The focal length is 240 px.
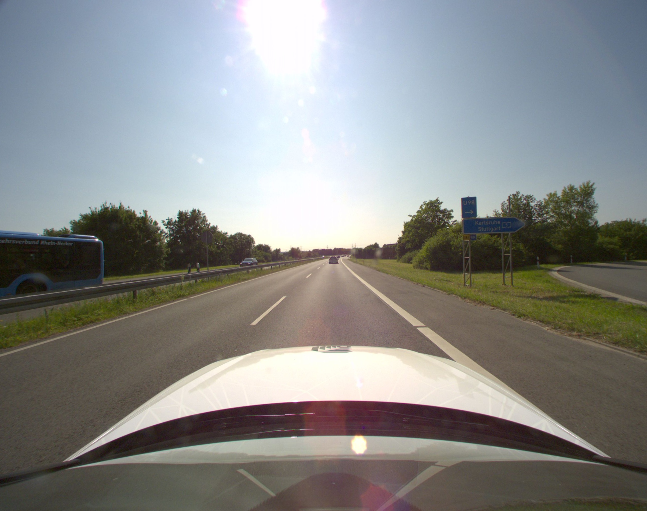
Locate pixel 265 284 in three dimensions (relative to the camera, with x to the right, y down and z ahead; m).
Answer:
(-3.66, 1.74, 14.24)

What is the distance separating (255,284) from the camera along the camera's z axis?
1410 cm

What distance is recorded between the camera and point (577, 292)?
8909 mm

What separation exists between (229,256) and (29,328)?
6216cm

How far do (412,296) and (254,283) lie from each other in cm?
940

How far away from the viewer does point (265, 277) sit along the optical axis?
18.9 metres

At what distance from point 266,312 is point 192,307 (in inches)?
113

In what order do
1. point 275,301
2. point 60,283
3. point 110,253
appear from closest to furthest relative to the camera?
point 275,301
point 60,283
point 110,253

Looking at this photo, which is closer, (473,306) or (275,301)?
(473,306)

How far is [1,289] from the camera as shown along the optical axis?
954 cm

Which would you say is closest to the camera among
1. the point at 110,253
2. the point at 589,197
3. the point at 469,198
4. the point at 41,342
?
the point at 41,342

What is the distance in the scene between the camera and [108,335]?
16.5 ft

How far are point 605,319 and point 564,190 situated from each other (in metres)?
46.1

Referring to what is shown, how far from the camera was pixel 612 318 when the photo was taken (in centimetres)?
492

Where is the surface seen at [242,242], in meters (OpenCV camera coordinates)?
(-25.19, -3.46, 71.09)

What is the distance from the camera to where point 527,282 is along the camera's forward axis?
39.4ft

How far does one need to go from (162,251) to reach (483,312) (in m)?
43.7

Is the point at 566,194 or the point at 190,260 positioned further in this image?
the point at 190,260

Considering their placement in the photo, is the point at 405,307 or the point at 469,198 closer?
the point at 405,307

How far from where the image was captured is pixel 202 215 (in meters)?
51.5

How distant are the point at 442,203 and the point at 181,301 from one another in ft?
109

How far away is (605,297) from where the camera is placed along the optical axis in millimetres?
7964

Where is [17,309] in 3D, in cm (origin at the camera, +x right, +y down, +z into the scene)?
(-675, 119, 526)
